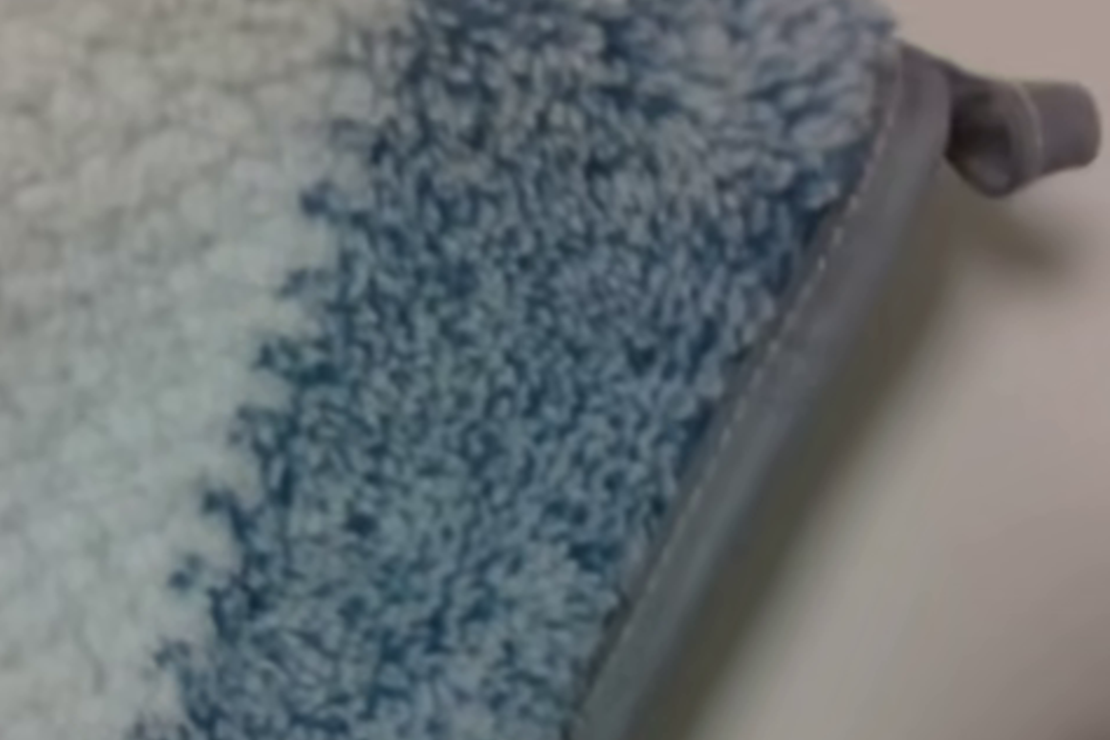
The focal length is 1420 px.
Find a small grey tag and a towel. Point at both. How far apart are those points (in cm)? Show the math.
Small grey tag: pixel (1022, 134), depth ≈ 14.9 cm
Towel: pixel (743, 439), depth ≈ 13.6 cm
Offset across the image ≈ 4.6 cm
Depth offset = 14.9 - 13.6 = 1.3 cm
Distance = sqrt(offset across the image^2 + depth offset^2) = sqrt(4.6^2 + 1.3^2) = 4.8 cm
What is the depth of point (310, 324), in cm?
14.0
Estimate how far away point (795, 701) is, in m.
0.176
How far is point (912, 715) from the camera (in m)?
0.176
